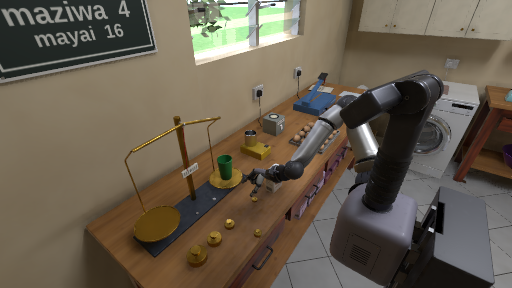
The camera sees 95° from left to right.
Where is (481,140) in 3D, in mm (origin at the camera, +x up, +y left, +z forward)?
(32, -2057, 2163)

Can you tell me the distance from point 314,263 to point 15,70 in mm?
1855

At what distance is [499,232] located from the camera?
1.91 metres

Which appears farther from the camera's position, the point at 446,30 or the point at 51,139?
the point at 446,30

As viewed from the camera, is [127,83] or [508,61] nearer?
[127,83]

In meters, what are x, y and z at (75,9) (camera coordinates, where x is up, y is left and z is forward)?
(0.415, 0.557, 0.732)

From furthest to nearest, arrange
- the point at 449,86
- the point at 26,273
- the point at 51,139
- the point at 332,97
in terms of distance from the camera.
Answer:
the point at 449,86, the point at 332,97, the point at 26,273, the point at 51,139

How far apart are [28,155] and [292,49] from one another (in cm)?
174.6

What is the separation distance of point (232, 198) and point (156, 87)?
60.0 centimetres

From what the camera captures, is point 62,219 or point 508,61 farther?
point 508,61

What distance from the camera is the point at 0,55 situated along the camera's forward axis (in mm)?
635

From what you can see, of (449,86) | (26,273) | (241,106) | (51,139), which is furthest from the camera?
(449,86)

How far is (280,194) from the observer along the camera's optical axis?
110.2 cm

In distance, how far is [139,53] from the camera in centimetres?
93.1

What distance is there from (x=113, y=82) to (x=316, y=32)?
6.136 feet

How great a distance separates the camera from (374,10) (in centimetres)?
236.0

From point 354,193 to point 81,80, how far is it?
944mm

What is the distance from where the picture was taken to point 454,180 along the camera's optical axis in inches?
96.02

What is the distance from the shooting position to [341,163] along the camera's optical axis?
7.707 ft

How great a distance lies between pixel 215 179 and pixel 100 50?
2.261 feet

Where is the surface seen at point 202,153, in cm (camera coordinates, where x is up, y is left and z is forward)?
(-5.6, 31.5, 139.5)

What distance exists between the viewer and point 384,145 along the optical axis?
48.7 cm

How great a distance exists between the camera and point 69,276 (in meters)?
0.99
